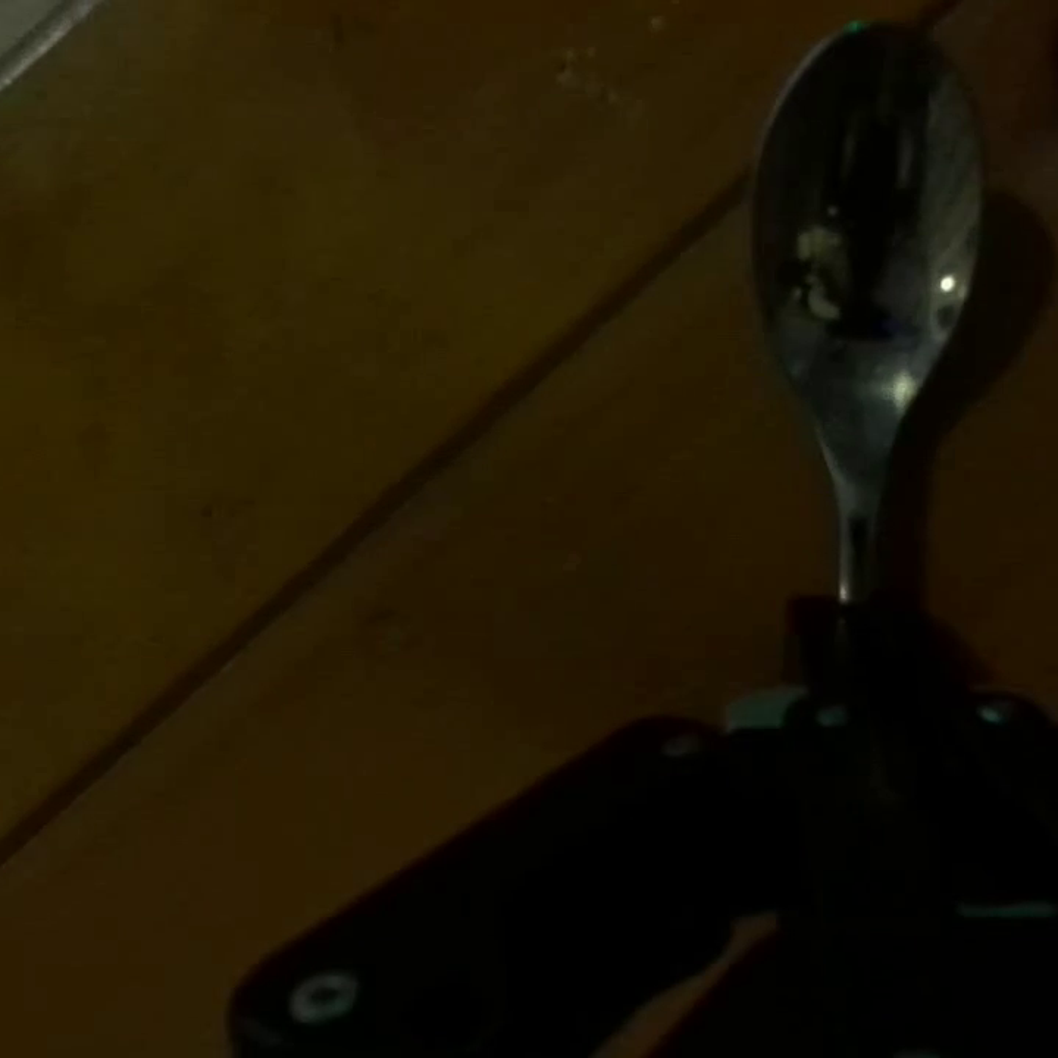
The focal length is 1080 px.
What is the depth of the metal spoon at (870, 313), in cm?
15.7
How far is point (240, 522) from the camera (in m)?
0.166
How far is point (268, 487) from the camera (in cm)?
16.6
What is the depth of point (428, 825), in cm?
17.4
